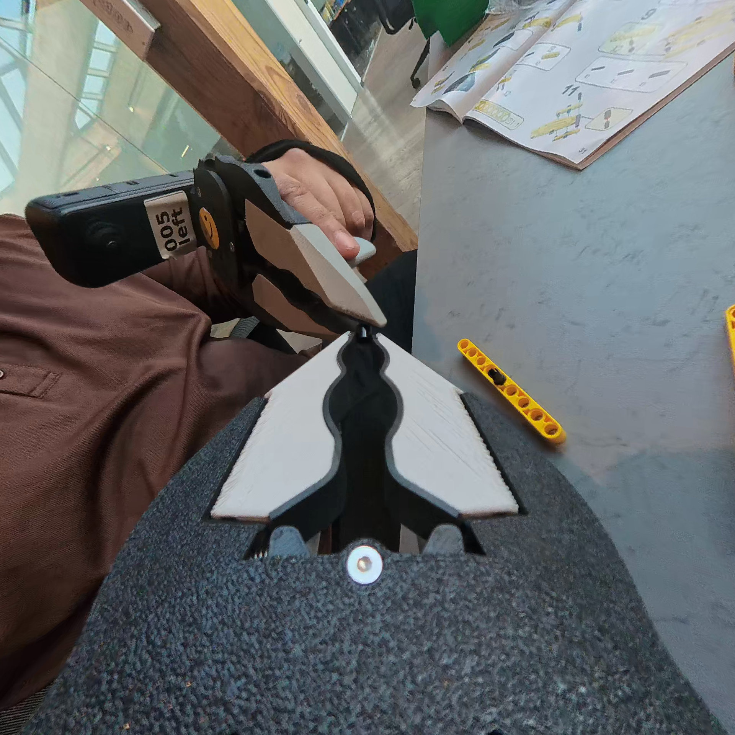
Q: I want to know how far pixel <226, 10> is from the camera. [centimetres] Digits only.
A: 69.5
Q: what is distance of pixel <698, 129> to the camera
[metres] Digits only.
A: 0.148
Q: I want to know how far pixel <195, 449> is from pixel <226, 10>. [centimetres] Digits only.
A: 98.8
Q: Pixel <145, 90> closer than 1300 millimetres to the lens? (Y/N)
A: N
